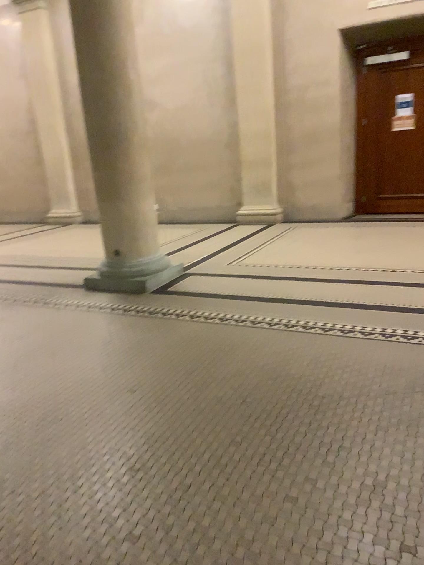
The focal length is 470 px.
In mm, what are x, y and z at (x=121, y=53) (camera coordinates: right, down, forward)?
(-763, -1904, 4008)

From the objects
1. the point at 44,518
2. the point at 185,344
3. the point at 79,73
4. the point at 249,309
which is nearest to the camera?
the point at 44,518

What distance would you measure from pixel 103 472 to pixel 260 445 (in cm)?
65

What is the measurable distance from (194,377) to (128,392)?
0.38 meters

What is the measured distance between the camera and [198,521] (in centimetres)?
160

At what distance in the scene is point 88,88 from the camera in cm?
402

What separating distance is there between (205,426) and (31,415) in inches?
36.0

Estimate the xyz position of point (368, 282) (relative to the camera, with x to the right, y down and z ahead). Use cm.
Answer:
(134, 5, 399)

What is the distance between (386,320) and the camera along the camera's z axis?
10.5ft

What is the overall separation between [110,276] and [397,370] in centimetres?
276

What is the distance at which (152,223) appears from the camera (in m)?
4.58

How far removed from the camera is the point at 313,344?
297 cm

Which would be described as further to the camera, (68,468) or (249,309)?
(249,309)

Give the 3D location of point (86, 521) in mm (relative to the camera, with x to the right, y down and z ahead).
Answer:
(-435, 852, 1638)

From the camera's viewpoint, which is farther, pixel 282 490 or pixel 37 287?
pixel 37 287

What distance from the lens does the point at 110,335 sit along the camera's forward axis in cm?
337

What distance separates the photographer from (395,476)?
1.73 metres

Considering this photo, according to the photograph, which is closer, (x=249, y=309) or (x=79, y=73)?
(x=249, y=309)

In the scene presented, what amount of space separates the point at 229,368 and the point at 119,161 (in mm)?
2359

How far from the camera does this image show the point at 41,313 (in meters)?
3.95

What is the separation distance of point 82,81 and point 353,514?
384 cm

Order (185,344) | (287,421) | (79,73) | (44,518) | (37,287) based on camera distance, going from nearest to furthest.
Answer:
1. (44,518)
2. (287,421)
3. (185,344)
4. (79,73)
5. (37,287)

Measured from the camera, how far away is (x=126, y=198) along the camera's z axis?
439 centimetres
